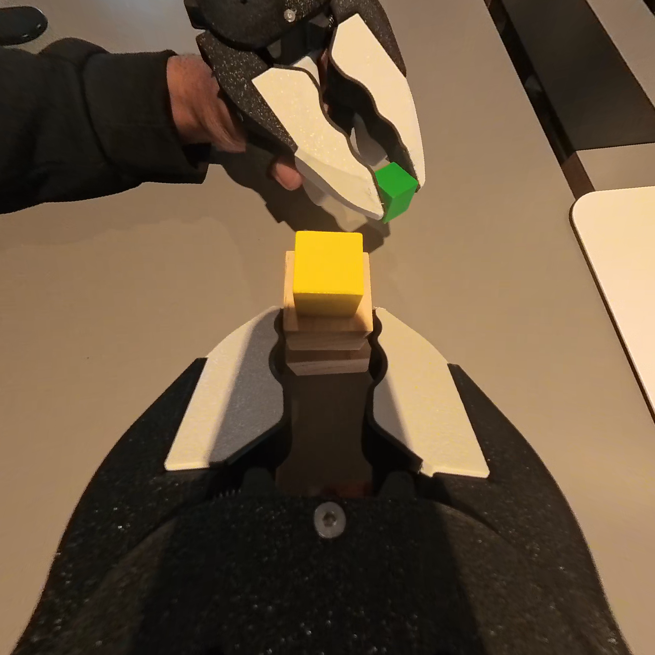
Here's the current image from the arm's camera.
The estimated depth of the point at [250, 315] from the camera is 8.5in.
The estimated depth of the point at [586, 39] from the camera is 11.9in.
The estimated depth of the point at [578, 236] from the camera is 9.0in.
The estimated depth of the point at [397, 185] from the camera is 5.9in.
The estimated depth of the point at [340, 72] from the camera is 5.6in.
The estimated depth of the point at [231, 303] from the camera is 8.6in.
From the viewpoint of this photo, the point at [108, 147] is 8.7in away.
